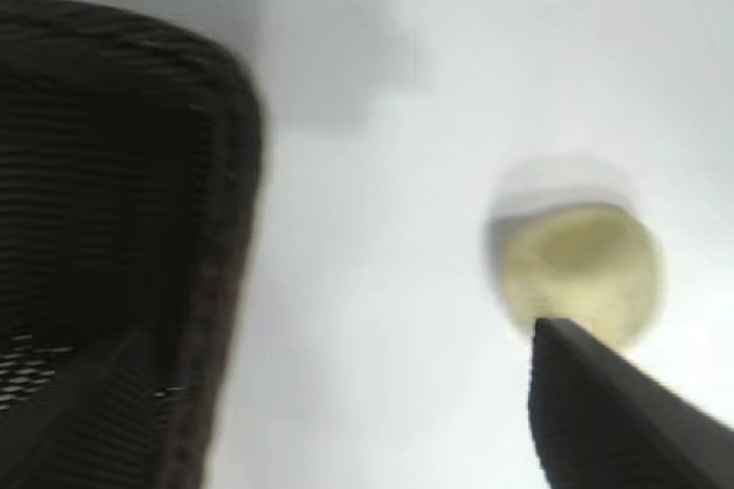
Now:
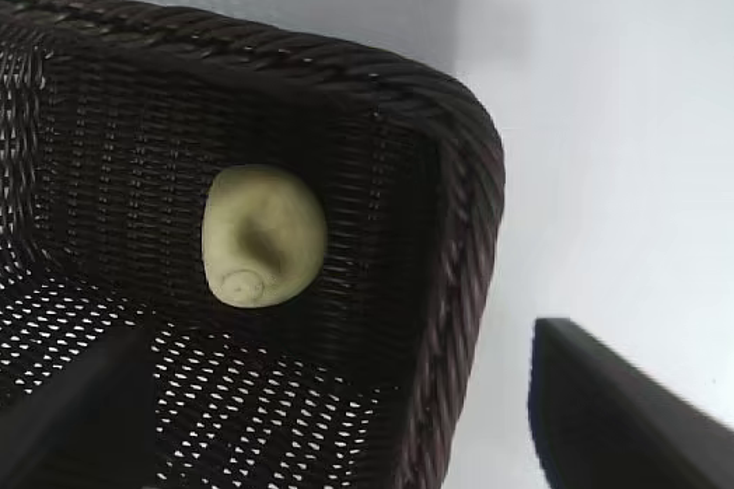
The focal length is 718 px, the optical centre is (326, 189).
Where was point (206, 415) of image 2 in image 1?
out of view
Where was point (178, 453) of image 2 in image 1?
out of view
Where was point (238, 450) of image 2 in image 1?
out of view
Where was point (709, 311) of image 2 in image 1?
[321, 236]
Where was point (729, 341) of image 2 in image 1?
[341, 259]
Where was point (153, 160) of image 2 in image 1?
out of view
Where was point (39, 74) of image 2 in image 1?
out of view
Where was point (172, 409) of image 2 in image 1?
out of view
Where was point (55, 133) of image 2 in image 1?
out of view
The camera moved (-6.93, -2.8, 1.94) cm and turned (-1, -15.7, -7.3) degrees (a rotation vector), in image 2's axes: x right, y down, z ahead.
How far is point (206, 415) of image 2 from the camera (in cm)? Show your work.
Same point in image 1: out of view, so can't triangulate
Estimated depth ≈ 32.9 cm
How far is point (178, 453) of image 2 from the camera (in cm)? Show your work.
Same point in image 1: out of view, so can't triangulate
Estimated depth ≈ 30.9 cm
